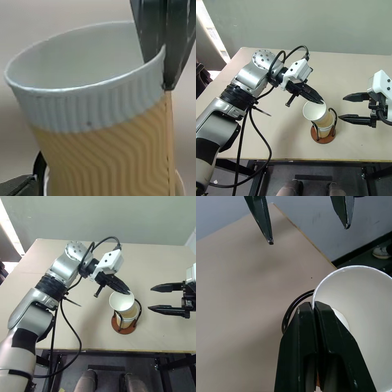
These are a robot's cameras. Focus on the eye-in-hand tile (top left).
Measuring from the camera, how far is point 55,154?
6.26 inches

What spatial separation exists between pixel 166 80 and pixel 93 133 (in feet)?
0.109

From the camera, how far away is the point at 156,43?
146 millimetres

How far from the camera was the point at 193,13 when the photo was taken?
0.143 meters

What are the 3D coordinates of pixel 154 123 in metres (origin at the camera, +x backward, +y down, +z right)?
(-0.154, 0.010, 0.022)

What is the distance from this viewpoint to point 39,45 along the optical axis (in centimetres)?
18.5

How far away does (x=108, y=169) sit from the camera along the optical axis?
15.7cm

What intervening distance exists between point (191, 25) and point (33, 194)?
0.084 metres

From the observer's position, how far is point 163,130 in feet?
0.528

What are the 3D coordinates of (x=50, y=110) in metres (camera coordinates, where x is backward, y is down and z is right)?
(-0.143, 0.005, -0.017)

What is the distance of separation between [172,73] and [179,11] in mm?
22

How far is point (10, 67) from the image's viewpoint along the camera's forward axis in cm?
17.2

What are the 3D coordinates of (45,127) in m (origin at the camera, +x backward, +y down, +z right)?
(-0.150, 0.011, -0.020)

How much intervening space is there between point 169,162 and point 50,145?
2.21 inches

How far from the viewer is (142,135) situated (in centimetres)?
15.2

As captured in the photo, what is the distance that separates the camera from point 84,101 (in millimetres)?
137
